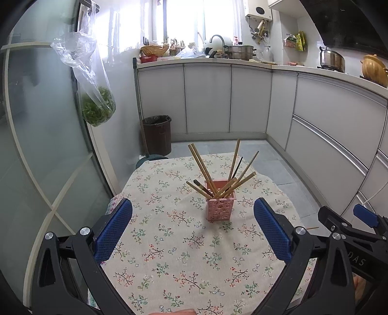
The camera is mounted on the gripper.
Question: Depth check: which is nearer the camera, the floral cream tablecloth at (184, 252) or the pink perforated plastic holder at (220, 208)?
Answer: I'd say the floral cream tablecloth.

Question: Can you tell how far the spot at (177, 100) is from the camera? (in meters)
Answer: It's roughly 1.226 m from the lens.

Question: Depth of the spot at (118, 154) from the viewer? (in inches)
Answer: Depth: 32.3 in.

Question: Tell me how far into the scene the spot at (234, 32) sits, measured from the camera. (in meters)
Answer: The spot at (234, 32) sits about 1.315 m away.

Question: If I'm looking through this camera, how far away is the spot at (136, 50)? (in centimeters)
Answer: Close to 99.2 cm.

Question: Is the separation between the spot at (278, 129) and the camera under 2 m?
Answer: yes

